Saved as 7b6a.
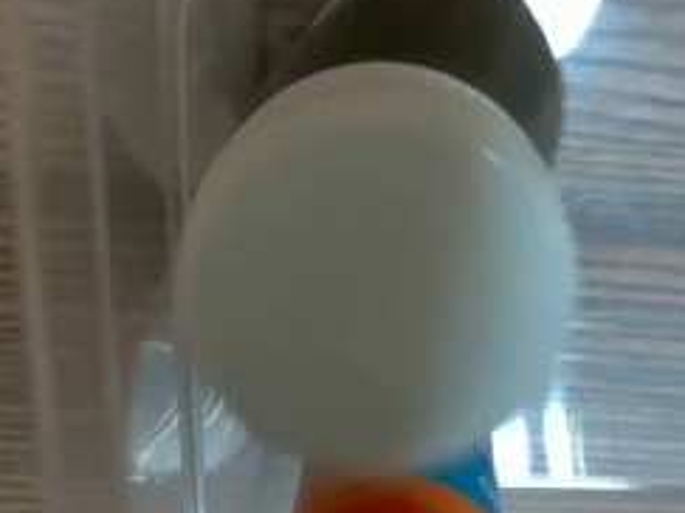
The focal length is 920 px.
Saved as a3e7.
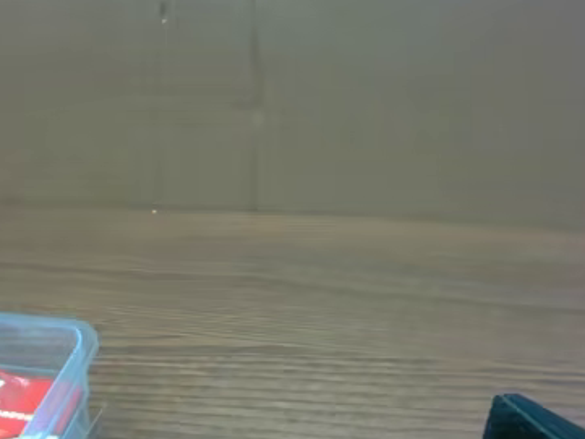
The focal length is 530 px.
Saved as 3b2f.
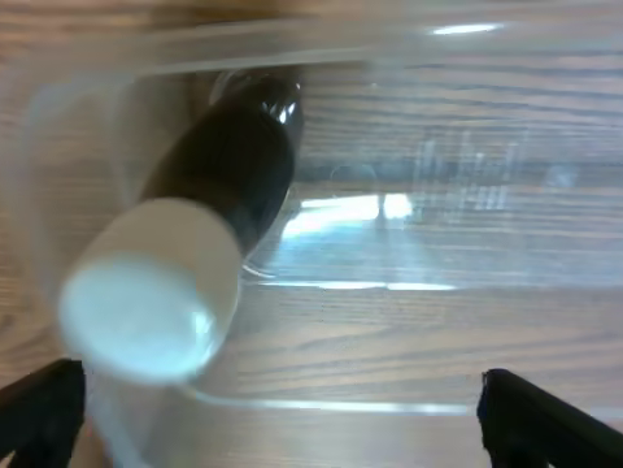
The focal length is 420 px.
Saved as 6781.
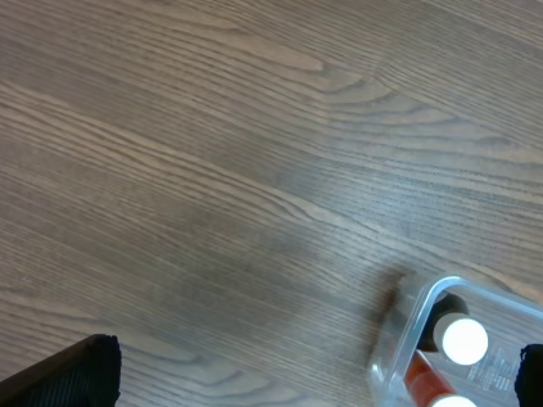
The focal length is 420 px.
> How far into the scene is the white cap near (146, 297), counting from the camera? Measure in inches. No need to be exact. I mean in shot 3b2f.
Approximately 3 inches
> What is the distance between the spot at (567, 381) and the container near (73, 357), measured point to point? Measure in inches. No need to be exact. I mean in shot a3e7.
Approximately 13 inches
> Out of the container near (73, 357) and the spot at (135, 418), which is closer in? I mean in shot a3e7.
The container near (73, 357)
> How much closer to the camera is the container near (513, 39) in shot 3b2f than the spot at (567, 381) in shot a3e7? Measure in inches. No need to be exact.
9 inches
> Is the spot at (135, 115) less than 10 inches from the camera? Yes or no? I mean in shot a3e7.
No
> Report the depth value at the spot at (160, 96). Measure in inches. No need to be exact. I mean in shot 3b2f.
Approximately 6 inches
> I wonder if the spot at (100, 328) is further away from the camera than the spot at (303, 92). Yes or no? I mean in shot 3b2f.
No
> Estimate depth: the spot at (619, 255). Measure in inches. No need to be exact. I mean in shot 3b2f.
Approximately 8 inches
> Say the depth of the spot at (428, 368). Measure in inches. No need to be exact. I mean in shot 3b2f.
Approximately 9 inches
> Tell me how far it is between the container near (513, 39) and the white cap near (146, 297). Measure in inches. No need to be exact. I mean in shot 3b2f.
Approximately 6 inches
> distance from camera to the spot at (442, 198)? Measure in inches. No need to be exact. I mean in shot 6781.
Approximately 14 inches
